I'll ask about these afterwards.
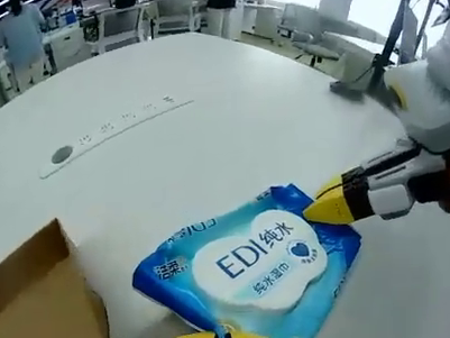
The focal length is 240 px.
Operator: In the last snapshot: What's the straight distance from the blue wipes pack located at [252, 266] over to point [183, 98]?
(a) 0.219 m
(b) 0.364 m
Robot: b
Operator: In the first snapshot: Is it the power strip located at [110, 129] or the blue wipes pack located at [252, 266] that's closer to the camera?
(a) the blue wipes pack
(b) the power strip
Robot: a
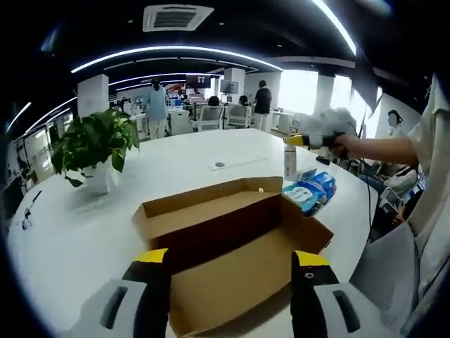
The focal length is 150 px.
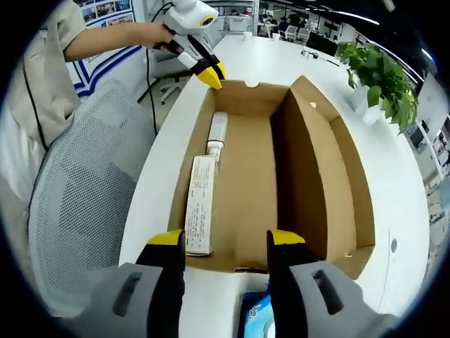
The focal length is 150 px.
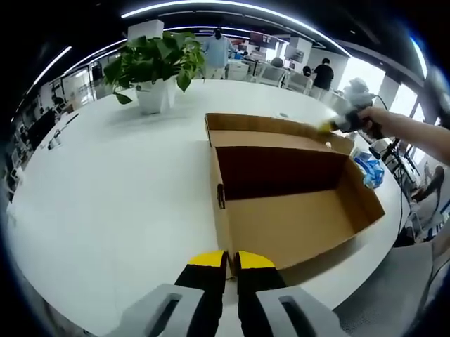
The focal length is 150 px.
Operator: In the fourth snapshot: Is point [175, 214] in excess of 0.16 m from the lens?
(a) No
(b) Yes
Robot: b
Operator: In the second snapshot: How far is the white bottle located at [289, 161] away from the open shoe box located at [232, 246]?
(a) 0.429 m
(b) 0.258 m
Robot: b
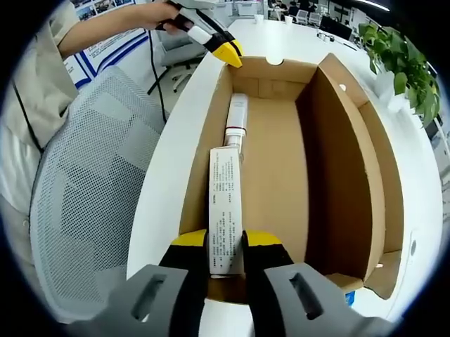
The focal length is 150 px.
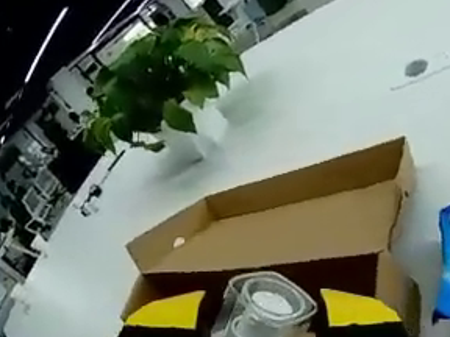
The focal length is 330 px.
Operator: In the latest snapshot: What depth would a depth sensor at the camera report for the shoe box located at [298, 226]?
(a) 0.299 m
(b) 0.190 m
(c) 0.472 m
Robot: a
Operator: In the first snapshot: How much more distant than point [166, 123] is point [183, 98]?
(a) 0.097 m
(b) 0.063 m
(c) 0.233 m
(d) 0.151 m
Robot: b
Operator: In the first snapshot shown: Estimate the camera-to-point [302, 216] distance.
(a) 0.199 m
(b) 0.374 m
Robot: a
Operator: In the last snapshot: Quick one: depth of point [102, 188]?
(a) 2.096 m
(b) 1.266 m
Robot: b
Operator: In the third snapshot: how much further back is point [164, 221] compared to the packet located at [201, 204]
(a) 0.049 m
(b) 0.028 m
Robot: a
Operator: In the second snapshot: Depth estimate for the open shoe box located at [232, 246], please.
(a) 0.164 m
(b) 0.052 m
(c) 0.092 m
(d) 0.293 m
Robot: d
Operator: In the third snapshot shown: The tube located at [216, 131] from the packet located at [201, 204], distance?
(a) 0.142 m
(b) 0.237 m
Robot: a
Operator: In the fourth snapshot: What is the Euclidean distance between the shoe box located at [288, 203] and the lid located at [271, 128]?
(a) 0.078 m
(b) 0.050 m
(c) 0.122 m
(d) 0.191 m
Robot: d
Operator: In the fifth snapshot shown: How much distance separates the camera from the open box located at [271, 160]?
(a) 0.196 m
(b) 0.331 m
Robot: a
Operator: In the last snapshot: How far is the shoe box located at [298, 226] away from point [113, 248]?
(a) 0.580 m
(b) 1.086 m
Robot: a
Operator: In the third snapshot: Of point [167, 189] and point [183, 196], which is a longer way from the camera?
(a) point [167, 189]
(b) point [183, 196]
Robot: a
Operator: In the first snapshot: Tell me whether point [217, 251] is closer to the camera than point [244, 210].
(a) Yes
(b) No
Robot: a
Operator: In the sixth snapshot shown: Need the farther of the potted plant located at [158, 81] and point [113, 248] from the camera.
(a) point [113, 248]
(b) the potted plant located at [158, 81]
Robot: a
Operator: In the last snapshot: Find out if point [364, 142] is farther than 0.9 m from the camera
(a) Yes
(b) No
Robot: b
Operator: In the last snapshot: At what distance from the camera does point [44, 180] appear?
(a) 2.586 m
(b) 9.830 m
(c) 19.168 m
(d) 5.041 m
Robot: d
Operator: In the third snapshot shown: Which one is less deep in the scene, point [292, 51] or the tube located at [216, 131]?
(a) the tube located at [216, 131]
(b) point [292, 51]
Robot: a
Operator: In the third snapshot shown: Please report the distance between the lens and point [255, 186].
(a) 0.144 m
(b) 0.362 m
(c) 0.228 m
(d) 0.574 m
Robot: c
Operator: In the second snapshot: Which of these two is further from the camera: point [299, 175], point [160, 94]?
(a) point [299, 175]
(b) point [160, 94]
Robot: b
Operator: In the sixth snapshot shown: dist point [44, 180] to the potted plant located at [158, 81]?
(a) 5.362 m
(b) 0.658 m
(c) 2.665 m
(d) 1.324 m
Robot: a
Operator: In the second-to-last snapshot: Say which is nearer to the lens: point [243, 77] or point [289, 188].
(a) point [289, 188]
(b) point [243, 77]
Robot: a
